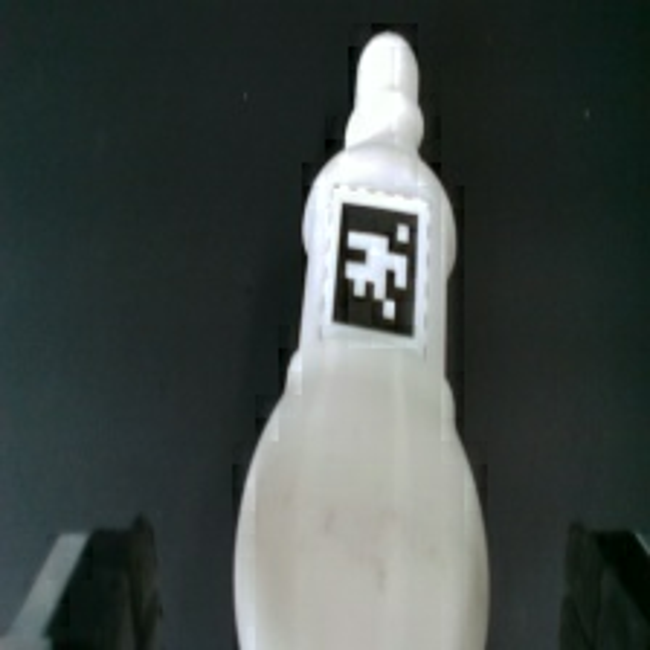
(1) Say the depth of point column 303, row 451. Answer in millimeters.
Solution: In camera coordinates, point column 303, row 451 has a depth of 96 mm.
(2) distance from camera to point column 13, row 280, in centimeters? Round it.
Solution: The camera sees point column 13, row 280 at a depth of 16 cm.
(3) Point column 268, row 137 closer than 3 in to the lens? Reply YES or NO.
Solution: NO
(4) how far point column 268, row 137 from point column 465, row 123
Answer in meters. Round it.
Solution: Taking depth into account, point column 268, row 137 and point column 465, row 123 are 0.07 m apart.
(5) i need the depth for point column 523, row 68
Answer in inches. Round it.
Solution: The z-distance from the camera to point column 523, row 68 is 7 in.
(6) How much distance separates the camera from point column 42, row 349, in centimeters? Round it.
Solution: Along the camera's viewing axis, point column 42, row 349 is 16 cm out.
